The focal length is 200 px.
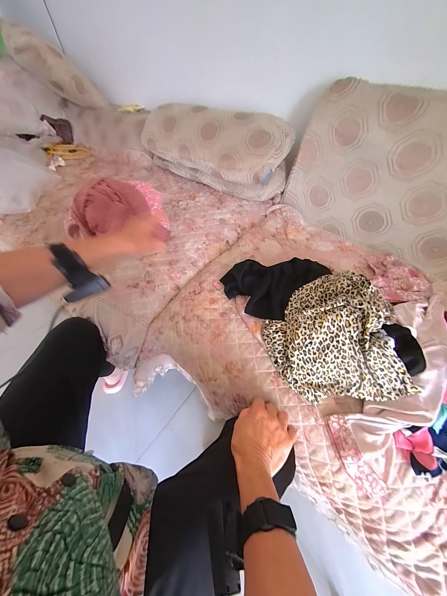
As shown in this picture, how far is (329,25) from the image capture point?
2.314ft

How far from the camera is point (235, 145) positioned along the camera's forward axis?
716 mm

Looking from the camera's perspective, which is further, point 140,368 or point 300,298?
point 140,368

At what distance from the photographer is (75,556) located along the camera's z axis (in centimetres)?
15.9

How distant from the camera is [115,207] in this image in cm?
59.2

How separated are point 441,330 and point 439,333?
0.02 m

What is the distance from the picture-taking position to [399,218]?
664 millimetres

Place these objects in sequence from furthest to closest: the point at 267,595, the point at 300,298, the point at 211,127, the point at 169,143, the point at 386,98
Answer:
the point at 169,143 > the point at 211,127 > the point at 386,98 > the point at 300,298 > the point at 267,595

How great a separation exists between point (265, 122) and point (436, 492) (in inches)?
40.80

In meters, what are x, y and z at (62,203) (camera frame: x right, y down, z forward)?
(-0.660, -0.385, 0.801)

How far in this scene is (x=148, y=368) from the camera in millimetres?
627

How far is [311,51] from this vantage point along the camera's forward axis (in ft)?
2.53

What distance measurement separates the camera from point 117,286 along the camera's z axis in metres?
0.57

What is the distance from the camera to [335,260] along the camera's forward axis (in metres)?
0.66

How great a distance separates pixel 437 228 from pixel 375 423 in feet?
2.18

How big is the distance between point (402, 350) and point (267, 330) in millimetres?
254

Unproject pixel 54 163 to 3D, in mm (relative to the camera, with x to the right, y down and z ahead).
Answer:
(-906, -724, 1050)

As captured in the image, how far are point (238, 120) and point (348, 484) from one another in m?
1.05

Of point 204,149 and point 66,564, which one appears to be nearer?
point 66,564

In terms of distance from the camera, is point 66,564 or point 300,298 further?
point 300,298

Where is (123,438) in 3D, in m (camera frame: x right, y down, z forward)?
(-0.344, 0.487, 0.677)

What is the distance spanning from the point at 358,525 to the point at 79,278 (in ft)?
2.32

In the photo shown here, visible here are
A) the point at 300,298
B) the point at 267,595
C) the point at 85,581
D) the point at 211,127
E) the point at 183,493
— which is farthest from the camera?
the point at 211,127
